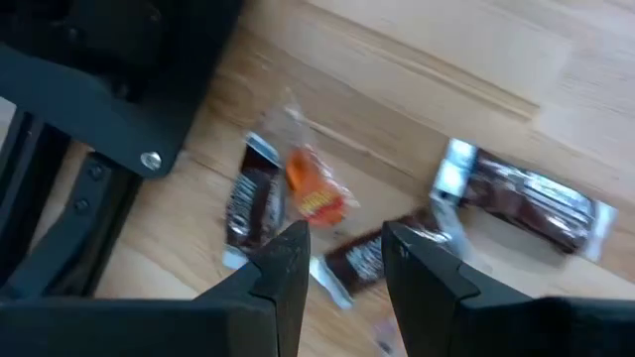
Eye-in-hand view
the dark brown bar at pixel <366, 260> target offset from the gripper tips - right 1.3 centimetres, down 3.8 centimetres, forward 4.4 centimetres
